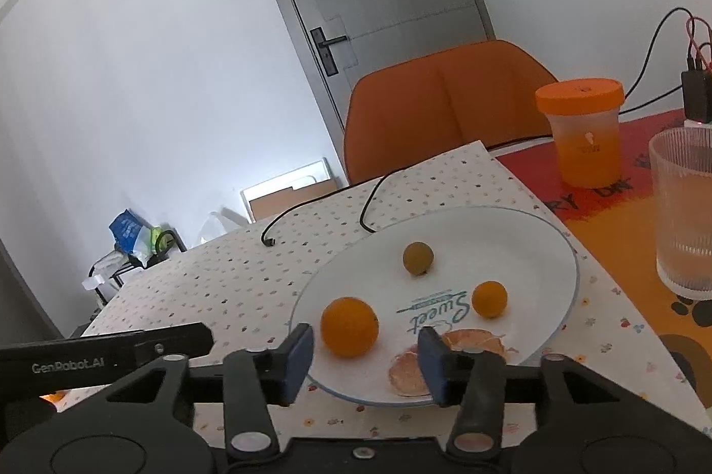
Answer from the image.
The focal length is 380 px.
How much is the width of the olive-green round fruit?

The breadth of the olive-green round fruit is about 0.028 m.

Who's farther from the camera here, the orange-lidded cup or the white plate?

Between the orange-lidded cup and the white plate, the object deeper in the scene is the orange-lidded cup.

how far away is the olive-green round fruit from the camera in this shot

The estimated depth of the olive-green round fruit from the camera is 0.317 m.

